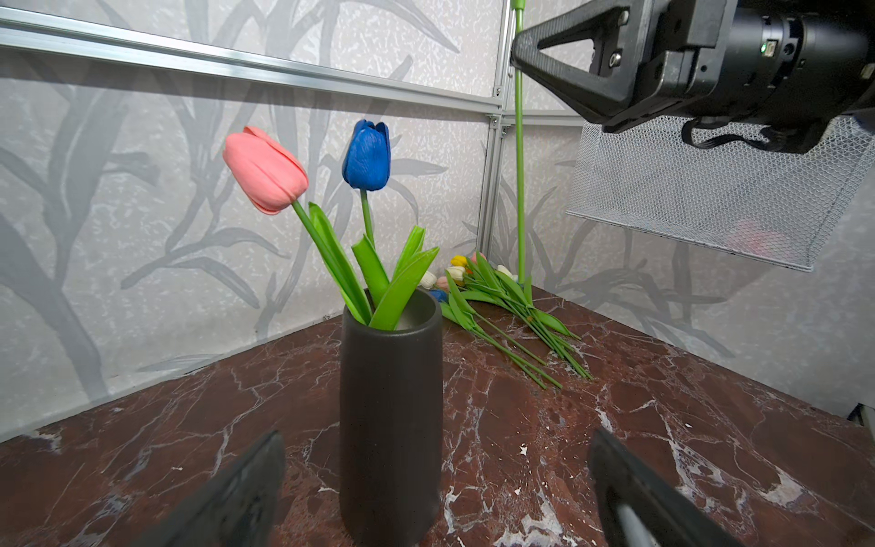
If a divider is placed between the pink tulip at 269,172 and the leaf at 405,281, on which side of it in the image does the leaf end up, left or right?
Answer:
right
Relative to the pink tulip at 269,172, is the camera's pointing error a leftward one?
Answer:
no
